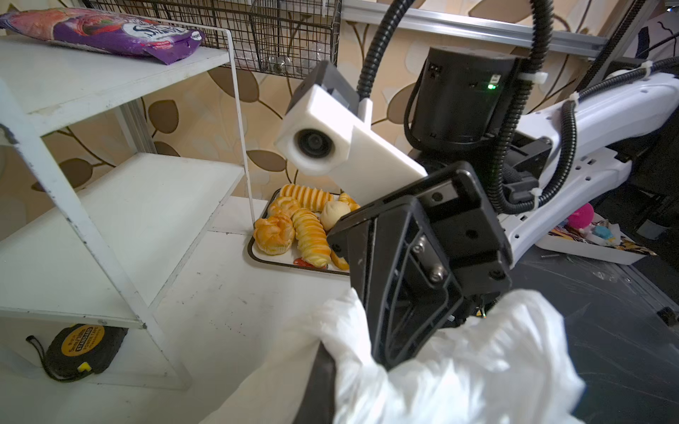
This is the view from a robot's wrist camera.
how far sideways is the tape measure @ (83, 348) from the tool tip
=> Maybe 33.0cm to the left.
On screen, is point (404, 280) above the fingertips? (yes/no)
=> Yes.
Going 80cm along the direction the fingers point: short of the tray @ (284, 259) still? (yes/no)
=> No.
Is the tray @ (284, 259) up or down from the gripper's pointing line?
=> The gripper should go down.
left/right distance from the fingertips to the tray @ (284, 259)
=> I'd say 10.9cm to the left.
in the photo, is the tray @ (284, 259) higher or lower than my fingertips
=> The tray @ (284, 259) is higher in the photo.
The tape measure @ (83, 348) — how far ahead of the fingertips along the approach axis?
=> 14.3cm or so.
